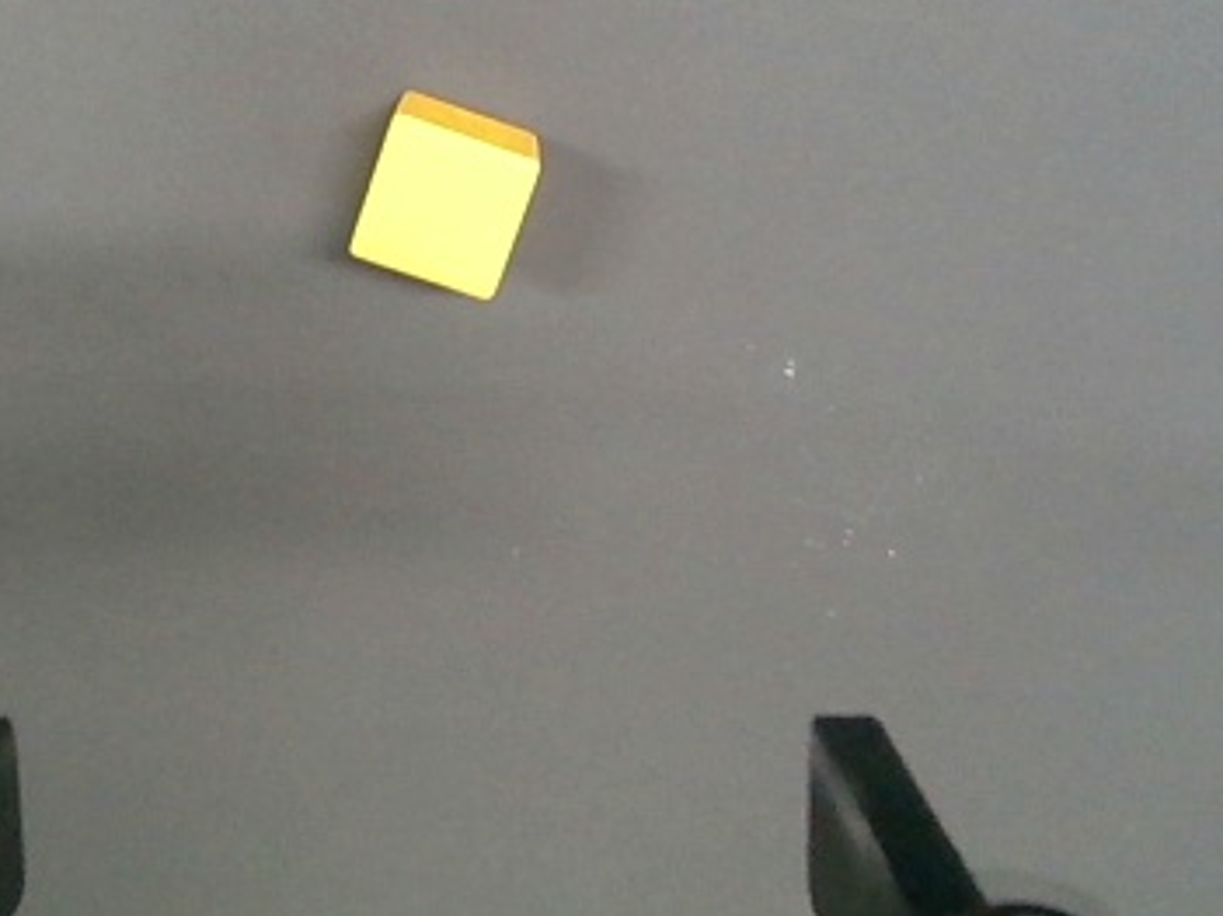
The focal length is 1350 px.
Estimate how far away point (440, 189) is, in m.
0.438
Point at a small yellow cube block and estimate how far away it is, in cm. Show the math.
Pixel: (454, 175)
Edges: (373, 171), (522, 220)
Size in the image = √((522 - 373)² + (220 - 171)²) = 157 px
Actual size ≈ 5.1 cm
Depth = focal length · actual size / size in the image = 1350 · 5.1 / 157 = 43.9 cm
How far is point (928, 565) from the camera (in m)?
0.532
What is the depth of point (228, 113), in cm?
48.3
